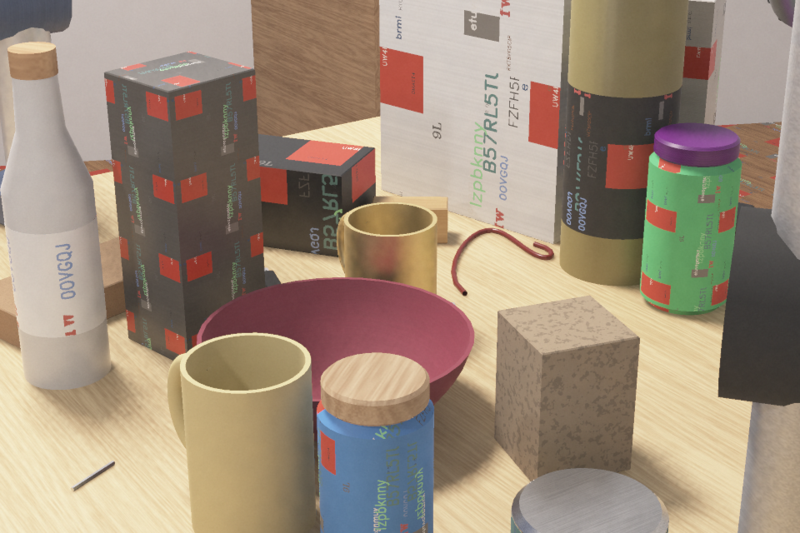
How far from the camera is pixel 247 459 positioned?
746 millimetres

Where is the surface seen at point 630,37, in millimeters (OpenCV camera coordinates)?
(170, -168, 1018)

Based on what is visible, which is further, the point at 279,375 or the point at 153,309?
the point at 153,309

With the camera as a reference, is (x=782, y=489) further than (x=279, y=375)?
No

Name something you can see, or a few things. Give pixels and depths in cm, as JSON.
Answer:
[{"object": "box", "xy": [185, 193], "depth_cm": 92.5}]

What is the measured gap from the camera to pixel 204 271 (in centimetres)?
95.7

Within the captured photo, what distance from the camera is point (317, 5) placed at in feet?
10.626

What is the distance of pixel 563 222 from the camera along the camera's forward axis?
1114mm

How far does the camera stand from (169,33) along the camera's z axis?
3.511m

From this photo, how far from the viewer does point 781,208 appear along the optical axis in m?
0.578

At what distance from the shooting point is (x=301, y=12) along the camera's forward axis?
331.2 centimetres

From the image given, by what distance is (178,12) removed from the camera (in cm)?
349.3

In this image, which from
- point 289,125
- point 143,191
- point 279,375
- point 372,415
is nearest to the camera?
point 372,415

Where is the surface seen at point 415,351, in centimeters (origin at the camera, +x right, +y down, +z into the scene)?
(1.1, 5.9, 94.8)

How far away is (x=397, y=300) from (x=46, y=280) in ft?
0.783

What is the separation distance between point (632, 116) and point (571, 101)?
54 millimetres

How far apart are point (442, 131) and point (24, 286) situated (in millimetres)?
439

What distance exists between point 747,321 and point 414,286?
0.411 metres
